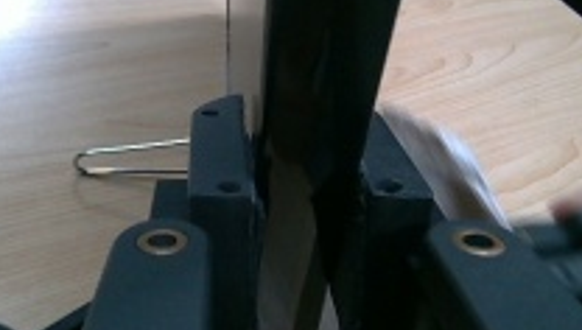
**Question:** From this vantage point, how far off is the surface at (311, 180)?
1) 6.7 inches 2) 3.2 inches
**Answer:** 2) 3.2 inches

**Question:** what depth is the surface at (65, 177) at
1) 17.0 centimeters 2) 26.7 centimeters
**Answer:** 2) 26.7 centimeters

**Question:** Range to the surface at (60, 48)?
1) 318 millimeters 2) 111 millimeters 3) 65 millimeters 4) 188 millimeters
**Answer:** 1) 318 millimeters

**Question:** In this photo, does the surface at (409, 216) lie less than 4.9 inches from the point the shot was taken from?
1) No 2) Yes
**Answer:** 2) Yes

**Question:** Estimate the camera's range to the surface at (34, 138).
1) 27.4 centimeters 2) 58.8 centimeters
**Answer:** 1) 27.4 centimeters

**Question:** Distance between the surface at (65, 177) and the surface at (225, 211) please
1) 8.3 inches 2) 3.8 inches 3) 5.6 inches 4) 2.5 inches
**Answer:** 1) 8.3 inches

